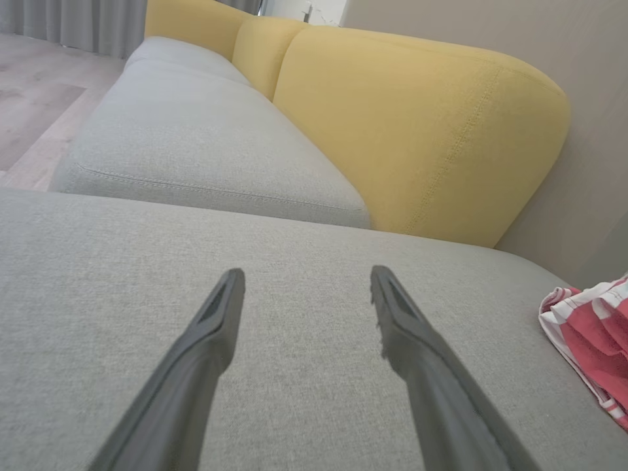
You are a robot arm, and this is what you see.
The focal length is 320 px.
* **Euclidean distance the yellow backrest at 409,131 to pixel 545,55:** 41 centimetres.
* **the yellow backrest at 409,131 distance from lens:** 66 centimetres.
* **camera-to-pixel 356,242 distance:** 40 centimetres.
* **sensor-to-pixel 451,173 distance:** 60 centimetres.
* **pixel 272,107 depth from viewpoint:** 114 centimetres.
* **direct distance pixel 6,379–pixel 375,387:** 21 centimetres.
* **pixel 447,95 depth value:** 60 centimetres.
